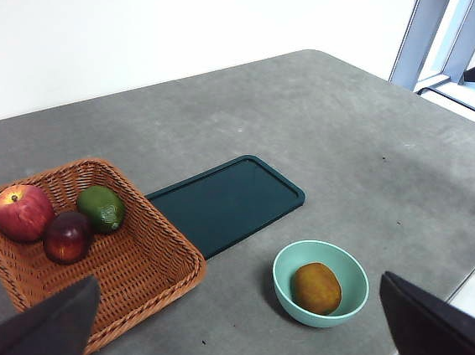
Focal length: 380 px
Nudge the green fruit at column 101, row 207 a little rightward in the picture: are the orange-brown fruit and the green fruit at column 101, row 207 then further apart or closer together?
=> Closer together
If the green fruit at column 101, row 207 and the red apple traded places in a tray, with the green fruit at column 101, row 207 moving to where the red apple is, which way in the image would the green fruit at column 101, row 207 move, left or right?
=> Left
To slide the orange-brown fruit toward the centre of the photo, which side of it should I push, right or left?
=> Right
If the image is read out row by row starting from the top, is the green fruit at column 101, row 207 reached after the orange-brown fruit?
=> No
If the photo were mistakenly rotated 180 degrees and then flipped top-to-bottom, which side of centre would the brown wicker basket at column 148, row 268 be on, left or right?
=> Right
After turning the picture upside down, would the red apple end up nearer the top edge than the orange-brown fruit?
=> No
